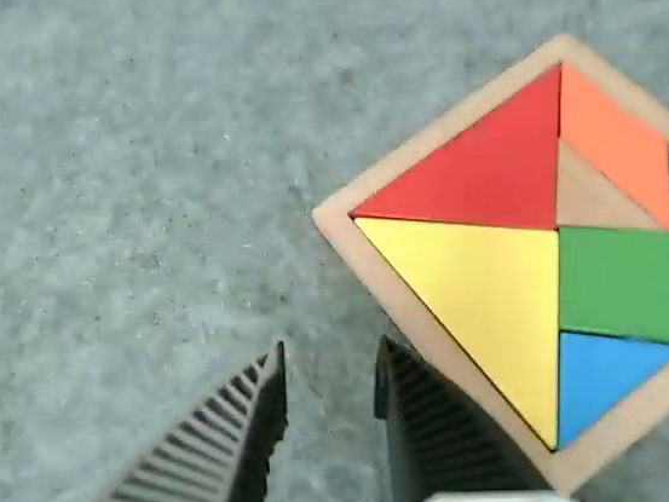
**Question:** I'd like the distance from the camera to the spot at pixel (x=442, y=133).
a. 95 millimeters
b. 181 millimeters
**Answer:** b

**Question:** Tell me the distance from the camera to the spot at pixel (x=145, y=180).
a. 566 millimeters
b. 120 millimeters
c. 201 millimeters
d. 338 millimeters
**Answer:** c

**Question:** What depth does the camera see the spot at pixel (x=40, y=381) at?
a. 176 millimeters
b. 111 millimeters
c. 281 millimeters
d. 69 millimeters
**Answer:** a

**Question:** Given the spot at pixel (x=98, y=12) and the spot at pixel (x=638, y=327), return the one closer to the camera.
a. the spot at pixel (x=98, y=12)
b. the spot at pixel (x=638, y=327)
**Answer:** b

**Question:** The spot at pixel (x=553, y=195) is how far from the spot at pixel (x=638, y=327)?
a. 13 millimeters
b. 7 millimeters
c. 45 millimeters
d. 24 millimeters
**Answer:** c

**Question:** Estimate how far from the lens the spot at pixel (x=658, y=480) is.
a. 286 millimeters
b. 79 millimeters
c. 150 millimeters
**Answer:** c

